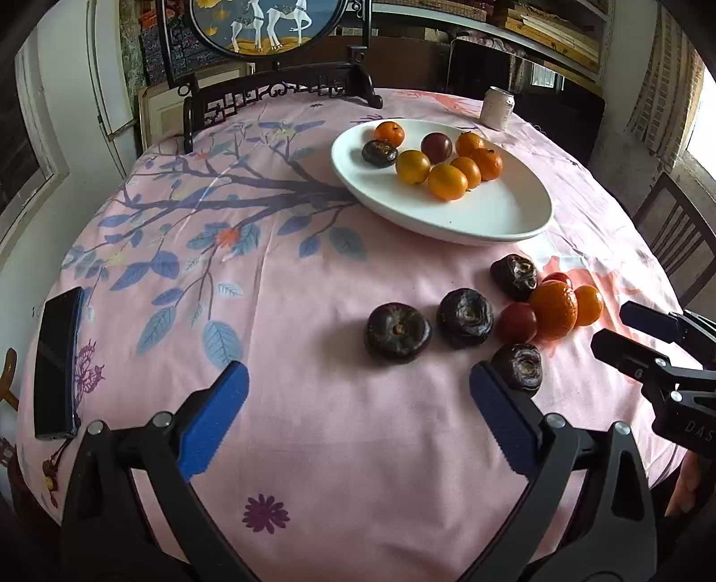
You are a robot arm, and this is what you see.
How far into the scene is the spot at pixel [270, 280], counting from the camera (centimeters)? It's roughly 20.5 cm from the lens.
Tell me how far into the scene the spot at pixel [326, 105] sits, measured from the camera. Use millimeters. Roughly 468 mm.
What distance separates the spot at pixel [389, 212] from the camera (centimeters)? I'd say 21.0 cm.
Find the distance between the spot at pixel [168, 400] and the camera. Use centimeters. It's 13.9 cm away.
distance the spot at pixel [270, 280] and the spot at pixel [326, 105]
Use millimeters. I'd say 443 mm.
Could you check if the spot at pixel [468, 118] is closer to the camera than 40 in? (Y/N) Y
